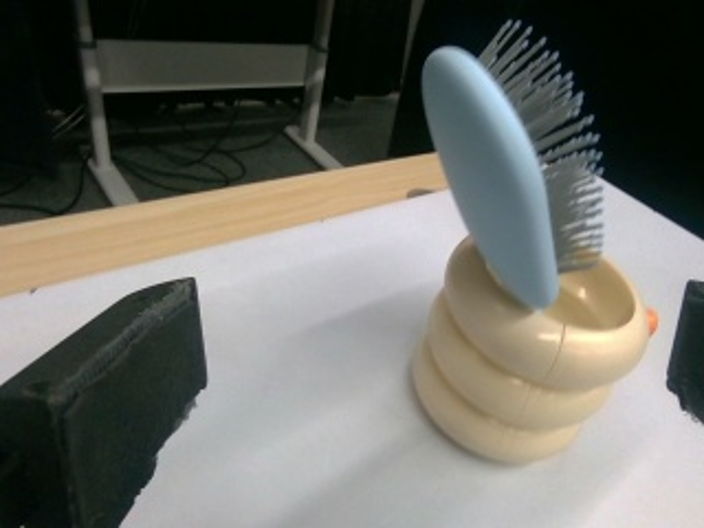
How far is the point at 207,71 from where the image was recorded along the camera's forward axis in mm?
1551

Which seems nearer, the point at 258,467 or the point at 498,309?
the point at 498,309

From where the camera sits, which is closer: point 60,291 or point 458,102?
point 458,102

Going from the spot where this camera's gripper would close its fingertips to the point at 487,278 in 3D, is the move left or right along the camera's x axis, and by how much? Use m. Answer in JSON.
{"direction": "right", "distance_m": 0.042}

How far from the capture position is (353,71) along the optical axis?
2.19 m

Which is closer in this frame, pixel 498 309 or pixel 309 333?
pixel 498 309

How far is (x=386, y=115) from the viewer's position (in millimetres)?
2318

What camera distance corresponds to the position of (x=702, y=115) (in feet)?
2.96

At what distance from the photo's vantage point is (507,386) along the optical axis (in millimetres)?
215

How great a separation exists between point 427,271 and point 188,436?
207 mm

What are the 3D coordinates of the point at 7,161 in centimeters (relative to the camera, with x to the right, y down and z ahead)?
(-85.3, -25.5, 126.2)

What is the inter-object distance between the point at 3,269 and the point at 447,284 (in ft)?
0.92

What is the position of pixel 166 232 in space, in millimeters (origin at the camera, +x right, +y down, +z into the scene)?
(-141, -24, 380)

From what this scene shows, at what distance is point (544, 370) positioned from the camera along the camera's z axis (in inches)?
7.90

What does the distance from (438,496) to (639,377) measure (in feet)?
0.61

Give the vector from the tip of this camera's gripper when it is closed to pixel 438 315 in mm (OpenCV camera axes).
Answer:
(26, 19, 133)

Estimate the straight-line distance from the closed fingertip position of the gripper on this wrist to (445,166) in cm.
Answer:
7.4

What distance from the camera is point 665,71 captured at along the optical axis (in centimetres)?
93.9

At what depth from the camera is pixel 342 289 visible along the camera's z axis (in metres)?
0.34

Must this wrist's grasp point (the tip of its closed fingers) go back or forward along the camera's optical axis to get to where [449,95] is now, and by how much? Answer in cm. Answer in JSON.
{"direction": "forward", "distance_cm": 2.8}

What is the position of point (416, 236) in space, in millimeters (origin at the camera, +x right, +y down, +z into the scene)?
(56, -23, 404)

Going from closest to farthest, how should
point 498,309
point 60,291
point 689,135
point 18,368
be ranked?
point 498,309, point 18,368, point 60,291, point 689,135

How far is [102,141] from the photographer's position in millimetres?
1464

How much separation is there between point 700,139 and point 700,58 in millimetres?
159

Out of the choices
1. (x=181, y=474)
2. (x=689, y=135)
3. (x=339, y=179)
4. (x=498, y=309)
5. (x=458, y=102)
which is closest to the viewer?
(x=458, y=102)

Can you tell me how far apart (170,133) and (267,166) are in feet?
1.24

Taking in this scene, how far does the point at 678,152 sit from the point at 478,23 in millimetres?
667
